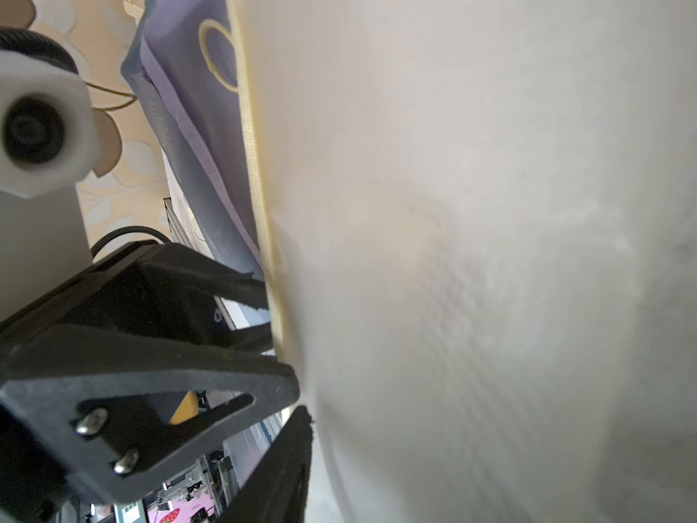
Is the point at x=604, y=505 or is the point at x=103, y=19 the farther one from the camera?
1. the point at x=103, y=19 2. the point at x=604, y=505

1

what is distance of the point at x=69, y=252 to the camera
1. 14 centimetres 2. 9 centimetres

1

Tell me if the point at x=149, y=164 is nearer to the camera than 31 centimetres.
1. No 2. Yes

1

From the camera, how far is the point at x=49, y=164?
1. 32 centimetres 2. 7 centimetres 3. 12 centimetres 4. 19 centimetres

3

